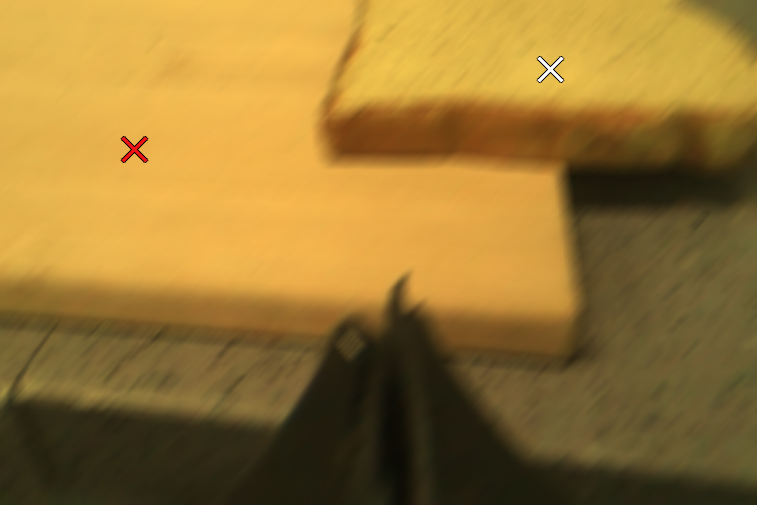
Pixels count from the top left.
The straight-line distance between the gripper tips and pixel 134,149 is 16.0 centimetres.
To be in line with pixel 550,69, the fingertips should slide 5.6 centimetres right.
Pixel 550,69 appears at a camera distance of 26.0 centimetres.
